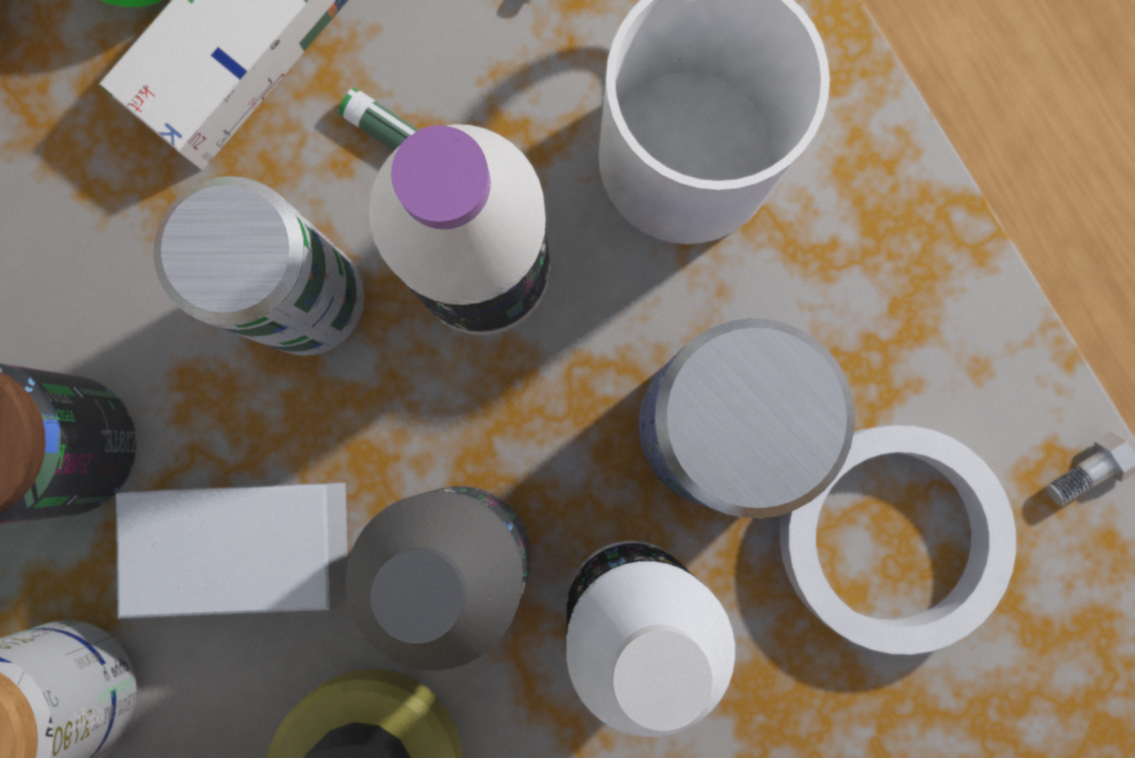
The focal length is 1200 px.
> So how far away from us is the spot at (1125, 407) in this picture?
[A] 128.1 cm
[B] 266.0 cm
[A]
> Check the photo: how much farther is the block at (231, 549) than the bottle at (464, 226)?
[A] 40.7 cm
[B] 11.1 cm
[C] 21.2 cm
[B]
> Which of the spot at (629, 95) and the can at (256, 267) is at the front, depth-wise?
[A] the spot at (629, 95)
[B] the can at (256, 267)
[B]
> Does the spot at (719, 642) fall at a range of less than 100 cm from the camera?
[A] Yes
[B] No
[A]
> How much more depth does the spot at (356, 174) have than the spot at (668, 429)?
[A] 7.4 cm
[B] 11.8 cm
[B]
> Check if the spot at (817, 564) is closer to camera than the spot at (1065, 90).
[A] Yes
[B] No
[A]
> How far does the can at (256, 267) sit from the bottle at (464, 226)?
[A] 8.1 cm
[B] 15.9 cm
[A]
